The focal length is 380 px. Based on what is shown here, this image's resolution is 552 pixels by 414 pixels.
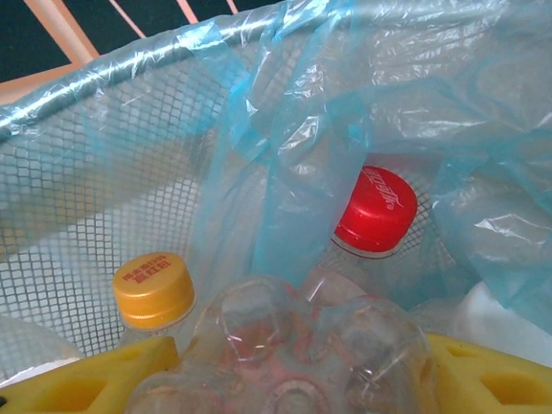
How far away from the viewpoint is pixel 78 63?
1.756 ft

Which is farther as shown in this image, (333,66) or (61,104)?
(61,104)

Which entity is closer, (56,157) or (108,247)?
(56,157)

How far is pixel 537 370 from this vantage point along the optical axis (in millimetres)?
68

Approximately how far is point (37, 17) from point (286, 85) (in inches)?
20.49

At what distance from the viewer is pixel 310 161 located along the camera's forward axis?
0.364ft

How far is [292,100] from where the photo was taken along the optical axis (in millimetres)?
108

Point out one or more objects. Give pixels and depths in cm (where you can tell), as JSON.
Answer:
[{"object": "blue liner", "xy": [427, 98]}, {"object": "yellow cap", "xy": [152, 287], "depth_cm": 14.1}, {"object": "red cap", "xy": [375, 208], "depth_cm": 12.4}, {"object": "clear bottle", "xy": [303, 333]}]

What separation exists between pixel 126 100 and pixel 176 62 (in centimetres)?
2.2

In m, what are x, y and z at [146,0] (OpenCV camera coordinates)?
(-0.160, -0.254, 0.472)

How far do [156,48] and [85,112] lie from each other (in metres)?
0.032

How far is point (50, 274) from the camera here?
0.150m

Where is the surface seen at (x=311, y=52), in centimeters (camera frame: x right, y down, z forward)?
(1.0, -4.3, 10.6)

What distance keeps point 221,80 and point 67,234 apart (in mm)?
87

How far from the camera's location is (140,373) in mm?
72

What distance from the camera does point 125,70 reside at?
0.404 feet

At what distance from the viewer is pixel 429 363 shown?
0.249 ft

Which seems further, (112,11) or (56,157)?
(112,11)
